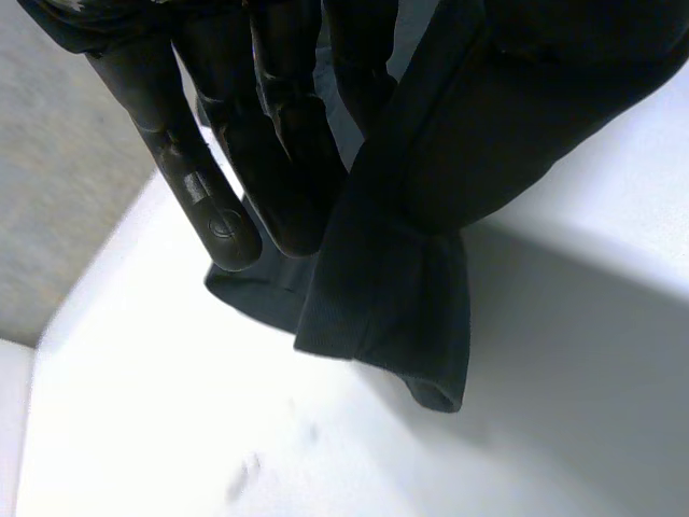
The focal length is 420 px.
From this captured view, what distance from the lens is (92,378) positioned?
525mm

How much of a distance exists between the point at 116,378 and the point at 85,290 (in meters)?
0.220

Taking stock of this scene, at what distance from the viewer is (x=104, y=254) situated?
0.658 metres

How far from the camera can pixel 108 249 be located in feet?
2.162

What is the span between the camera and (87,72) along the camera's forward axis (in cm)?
57.0

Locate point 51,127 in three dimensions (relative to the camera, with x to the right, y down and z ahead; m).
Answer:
(-0.401, -0.183, 0.570)

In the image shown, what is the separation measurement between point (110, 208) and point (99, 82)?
0.583ft

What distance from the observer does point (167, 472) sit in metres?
0.373

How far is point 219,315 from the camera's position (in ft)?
1.434

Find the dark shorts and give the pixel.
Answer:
[409,291]

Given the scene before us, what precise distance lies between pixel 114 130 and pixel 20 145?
0.116 meters

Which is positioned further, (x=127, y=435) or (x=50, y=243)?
(x=50, y=243)

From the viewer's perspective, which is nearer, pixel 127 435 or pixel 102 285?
pixel 127 435

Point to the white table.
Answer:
(162,432)

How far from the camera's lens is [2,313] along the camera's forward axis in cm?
61.6

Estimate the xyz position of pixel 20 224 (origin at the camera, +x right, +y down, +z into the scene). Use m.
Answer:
(-0.458, -0.053, 0.591)

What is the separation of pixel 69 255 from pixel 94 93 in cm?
24.1

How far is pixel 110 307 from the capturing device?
58.7 cm
